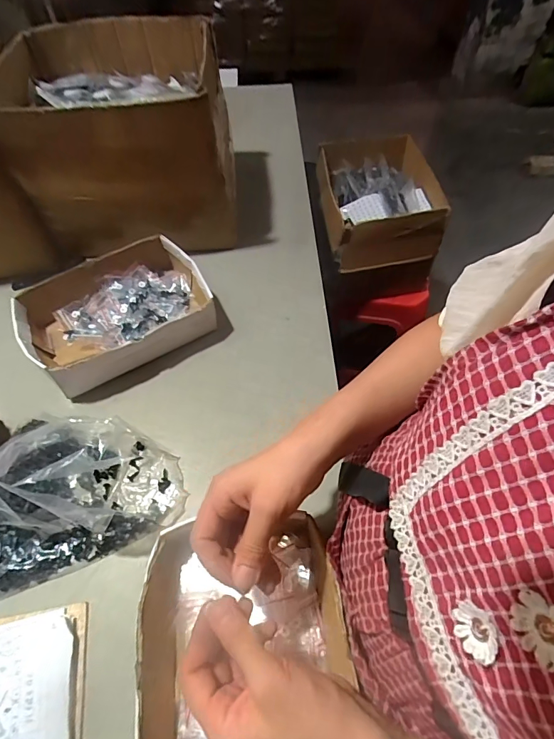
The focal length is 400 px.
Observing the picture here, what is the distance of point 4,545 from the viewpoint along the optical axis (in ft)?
1.392

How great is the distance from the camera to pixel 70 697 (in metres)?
0.374

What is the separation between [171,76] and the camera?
77.0 centimetres

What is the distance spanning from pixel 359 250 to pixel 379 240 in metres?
0.048

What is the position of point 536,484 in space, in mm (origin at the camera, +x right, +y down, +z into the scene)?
(121, 54, 189)

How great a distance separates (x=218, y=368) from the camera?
580mm

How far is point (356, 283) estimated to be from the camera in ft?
3.265

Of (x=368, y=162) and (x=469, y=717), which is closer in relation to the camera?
(x=469, y=717)

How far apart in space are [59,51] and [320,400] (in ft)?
2.468

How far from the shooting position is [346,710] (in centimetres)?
25.1

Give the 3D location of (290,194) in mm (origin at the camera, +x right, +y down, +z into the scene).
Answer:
(28, -377, 884)

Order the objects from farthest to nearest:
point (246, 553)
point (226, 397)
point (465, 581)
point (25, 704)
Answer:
point (226, 397)
point (25, 704)
point (246, 553)
point (465, 581)

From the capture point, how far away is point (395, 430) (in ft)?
1.308

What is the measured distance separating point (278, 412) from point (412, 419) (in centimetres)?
19.2

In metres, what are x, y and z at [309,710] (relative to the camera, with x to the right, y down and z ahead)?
(0.019, 0.205, 0.239)

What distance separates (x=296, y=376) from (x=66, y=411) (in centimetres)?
31.7

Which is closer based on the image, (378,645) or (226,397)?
(378,645)

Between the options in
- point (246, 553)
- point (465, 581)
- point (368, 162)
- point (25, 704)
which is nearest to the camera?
point (465, 581)

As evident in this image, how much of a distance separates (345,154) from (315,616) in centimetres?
110.2

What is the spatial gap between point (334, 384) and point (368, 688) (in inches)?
12.81

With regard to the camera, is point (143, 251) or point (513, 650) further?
point (143, 251)

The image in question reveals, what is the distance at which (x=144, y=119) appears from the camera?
52.9 cm

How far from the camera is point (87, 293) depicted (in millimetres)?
633
